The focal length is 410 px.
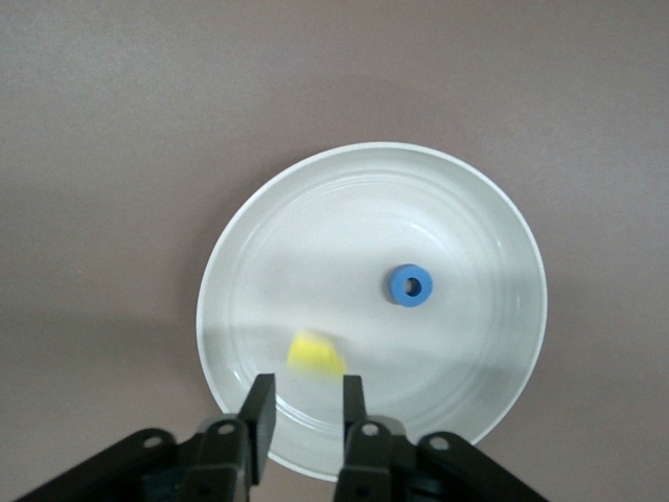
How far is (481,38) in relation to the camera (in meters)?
0.230

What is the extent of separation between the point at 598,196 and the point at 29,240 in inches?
13.34

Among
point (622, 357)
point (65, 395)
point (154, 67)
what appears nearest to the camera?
point (154, 67)

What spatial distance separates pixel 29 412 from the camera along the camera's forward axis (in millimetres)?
238

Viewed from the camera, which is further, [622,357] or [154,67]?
[622,357]

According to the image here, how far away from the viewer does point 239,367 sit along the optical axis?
235mm

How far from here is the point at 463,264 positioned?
0.804ft

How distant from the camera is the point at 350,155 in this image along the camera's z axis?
8.23 inches

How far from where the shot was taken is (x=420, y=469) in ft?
0.351

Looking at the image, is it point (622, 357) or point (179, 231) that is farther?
point (622, 357)

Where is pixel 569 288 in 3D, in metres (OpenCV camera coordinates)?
(0.152, 0.023, 0.264)

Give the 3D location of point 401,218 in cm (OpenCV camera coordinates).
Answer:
(3.8, -2.0, 23.6)

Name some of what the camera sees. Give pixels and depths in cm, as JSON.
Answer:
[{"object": "plate", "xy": [252, 263], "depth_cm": 22.7}]

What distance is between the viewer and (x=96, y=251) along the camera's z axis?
0.226m

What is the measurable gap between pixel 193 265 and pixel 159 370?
6.9 centimetres

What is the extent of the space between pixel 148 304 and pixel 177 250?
0.120 feet

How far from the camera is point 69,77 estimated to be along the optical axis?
8.26 inches

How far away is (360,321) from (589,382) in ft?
0.562
